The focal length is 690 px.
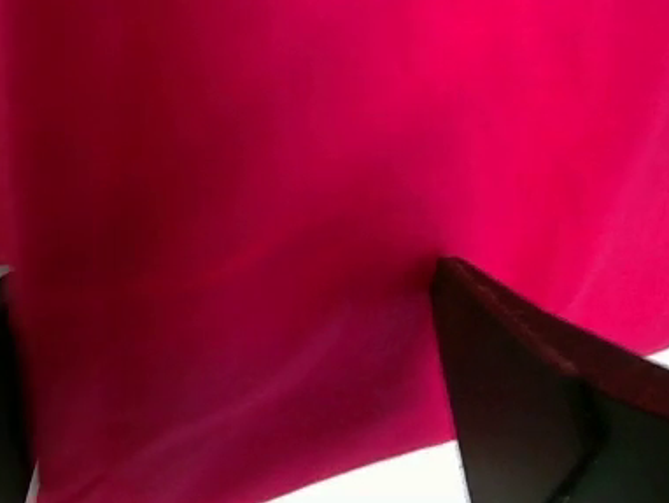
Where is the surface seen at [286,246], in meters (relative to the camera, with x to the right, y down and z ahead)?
(-0.010, -0.001, 0.144)

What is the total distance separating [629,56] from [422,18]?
0.227 ft

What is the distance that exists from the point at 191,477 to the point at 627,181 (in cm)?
13.8

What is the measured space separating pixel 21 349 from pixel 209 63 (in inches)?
2.36

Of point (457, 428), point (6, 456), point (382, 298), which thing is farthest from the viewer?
point (382, 298)

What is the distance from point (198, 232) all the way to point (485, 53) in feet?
0.238

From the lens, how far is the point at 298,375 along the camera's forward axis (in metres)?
0.161

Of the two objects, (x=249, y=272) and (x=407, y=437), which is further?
(x=407, y=437)

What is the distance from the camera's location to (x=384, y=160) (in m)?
0.145

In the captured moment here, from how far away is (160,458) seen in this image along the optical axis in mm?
152

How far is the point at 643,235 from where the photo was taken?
209 mm

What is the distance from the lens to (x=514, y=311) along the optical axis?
111 millimetres

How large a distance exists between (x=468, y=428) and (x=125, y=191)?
0.246 feet

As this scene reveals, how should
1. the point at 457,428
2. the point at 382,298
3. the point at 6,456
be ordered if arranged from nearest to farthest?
the point at 6,456 → the point at 457,428 → the point at 382,298

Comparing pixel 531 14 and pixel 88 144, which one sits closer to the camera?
pixel 88 144

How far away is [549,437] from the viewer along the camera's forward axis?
0.091 meters

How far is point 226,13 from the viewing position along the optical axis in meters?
0.116

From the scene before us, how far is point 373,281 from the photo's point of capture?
16.0 cm

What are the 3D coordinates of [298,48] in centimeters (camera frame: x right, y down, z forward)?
(-0.7, -3.8, 12.5)

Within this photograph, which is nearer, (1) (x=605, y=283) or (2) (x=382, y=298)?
(2) (x=382, y=298)

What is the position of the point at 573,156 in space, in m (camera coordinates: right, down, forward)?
(0.060, -0.024, 0.178)

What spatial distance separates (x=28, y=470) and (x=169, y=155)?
0.206 ft

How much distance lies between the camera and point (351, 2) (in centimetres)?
12.6
